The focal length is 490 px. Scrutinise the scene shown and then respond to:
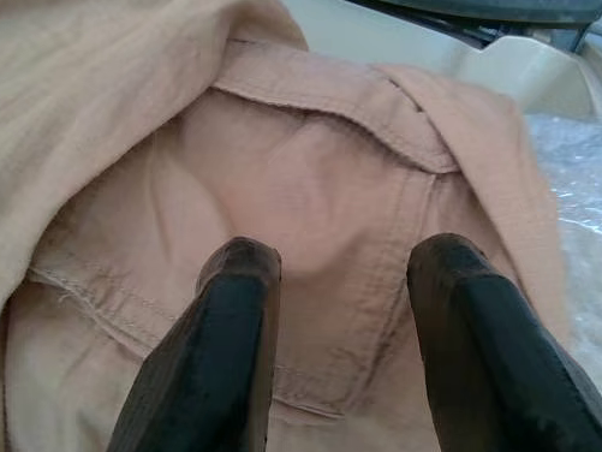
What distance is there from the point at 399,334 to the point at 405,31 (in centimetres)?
37.8

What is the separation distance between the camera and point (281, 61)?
142 mm

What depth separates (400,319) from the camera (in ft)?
0.37

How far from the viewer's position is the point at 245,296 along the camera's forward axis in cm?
7.1

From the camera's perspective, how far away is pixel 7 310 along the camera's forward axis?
0.12m

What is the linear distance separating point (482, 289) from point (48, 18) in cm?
14.6

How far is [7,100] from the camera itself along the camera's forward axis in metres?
0.13

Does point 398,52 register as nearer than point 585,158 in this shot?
No

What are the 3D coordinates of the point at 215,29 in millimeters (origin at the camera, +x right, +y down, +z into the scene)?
(-24, -55, 137)

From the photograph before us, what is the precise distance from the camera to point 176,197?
0.13m

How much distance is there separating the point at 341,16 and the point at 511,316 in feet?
1.40

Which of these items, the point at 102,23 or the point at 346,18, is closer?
the point at 102,23

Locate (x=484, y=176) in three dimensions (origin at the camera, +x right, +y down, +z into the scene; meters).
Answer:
(0.045, -0.012, 0.120)

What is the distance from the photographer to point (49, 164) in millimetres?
116

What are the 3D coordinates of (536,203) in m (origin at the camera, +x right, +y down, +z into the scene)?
(0.058, -0.005, 0.119)

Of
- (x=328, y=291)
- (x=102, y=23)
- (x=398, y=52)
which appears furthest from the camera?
(x=398, y=52)

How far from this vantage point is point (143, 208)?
12.4cm

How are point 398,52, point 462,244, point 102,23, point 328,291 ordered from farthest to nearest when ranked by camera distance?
point 398,52
point 102,23
point 328,291
point 462,244

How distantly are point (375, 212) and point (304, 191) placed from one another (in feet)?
0.06

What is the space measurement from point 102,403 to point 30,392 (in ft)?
0.07

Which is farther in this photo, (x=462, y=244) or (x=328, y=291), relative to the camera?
(x=328, y=291)

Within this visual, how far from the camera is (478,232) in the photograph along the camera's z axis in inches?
4.70

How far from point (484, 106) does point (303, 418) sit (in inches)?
3.80
